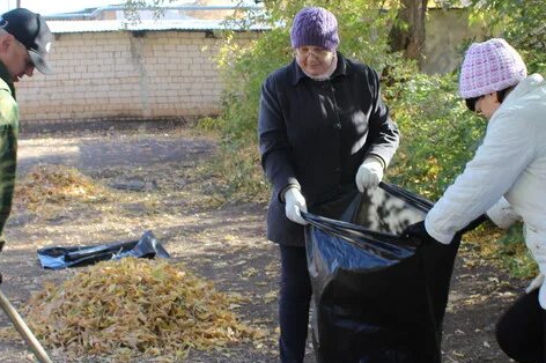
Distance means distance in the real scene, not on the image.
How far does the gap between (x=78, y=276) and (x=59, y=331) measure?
2.61ft

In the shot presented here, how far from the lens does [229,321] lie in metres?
5.33

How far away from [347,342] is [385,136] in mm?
1007

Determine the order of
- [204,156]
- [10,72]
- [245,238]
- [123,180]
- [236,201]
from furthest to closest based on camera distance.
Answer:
[204,156]
[123,180]
[236,201]
[245,238]
[10,72]

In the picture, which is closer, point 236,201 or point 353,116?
point 353,116

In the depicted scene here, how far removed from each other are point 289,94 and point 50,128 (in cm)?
1778

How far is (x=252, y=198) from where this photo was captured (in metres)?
10.7

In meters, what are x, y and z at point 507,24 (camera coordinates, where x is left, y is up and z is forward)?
(-1.52, 1.02, 5.66)

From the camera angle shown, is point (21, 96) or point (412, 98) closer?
point (412, 98)

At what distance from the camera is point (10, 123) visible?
10.9 feet

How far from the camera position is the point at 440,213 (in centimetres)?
298

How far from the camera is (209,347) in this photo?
497cm

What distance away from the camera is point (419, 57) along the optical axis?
11488 mm

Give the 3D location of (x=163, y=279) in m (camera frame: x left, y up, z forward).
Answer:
(0.69, -0.62, 5.60)

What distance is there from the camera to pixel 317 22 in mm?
3719

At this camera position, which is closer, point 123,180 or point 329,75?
point 329,75

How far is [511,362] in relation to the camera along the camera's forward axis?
15.3 feet

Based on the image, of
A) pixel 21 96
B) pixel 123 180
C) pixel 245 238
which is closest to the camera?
pixel 245 238

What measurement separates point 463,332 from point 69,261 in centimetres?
354

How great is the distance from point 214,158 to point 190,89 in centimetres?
812

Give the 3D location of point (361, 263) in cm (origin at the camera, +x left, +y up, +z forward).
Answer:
(-35, -33, 350)

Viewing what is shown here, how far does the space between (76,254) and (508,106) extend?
17.5 ft

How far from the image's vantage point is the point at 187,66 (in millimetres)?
21616
